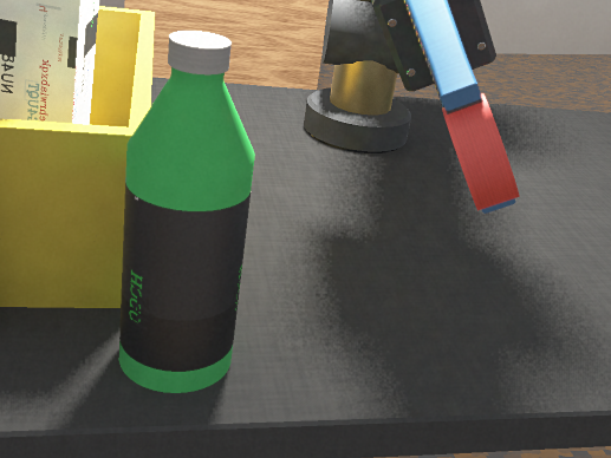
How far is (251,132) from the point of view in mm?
792

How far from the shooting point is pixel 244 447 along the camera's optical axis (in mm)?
425

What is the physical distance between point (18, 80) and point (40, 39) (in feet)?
0.102

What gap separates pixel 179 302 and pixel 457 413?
0.576ft

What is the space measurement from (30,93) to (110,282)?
0.418ft

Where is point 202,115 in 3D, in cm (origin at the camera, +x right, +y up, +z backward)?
(-5.0, 5.5, -37.0)

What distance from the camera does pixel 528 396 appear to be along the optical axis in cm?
47.1

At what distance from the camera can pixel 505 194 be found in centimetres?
32.2

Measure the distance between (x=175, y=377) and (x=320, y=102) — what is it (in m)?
0.441

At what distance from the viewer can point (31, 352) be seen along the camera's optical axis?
1.467 feet

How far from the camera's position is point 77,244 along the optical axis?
1.536 ft

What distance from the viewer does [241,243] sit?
413mm

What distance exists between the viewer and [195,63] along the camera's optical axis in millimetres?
361

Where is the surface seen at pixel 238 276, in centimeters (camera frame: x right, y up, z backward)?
(-3.7, -2.6, -42.3)
